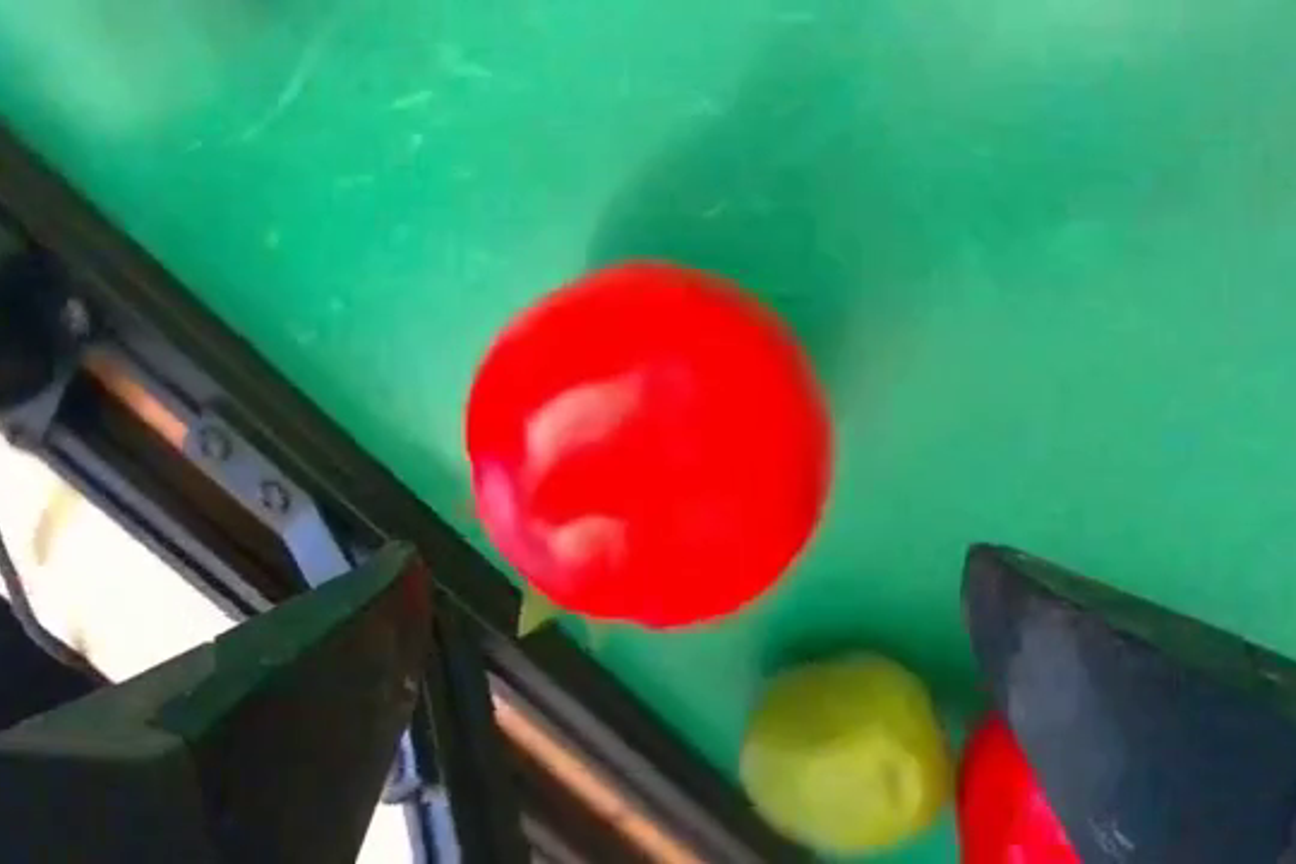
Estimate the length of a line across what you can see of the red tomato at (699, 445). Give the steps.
Actual span ~ 6.3 cm
Edges: (466, 445), (829, 445)
Span in the image = 829 - 466 = 363 px
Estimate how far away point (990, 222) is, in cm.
15.0
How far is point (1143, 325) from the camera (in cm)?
15.3
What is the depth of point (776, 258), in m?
0.16
